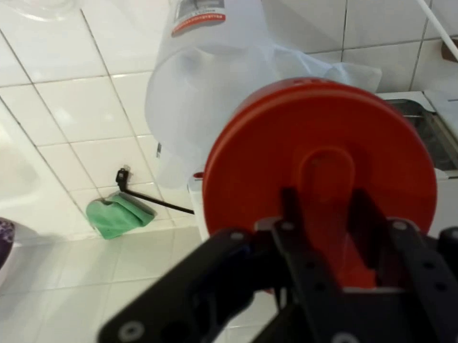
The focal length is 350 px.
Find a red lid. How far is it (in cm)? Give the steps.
Pixel: (316, 138)
Edges: (220, 136), (431, 219)
Size in pixels = sqrt((431 - 220)^2 + (219 - 136)^2) = 227 px
Physical size ≈ 11.4 cm
Distance from the camera = focal length * physical size / size in pixels = 350 * 11.4 / 227 = 17.6 cm
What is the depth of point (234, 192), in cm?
17.0
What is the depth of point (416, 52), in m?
0.505
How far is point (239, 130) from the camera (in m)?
0.158
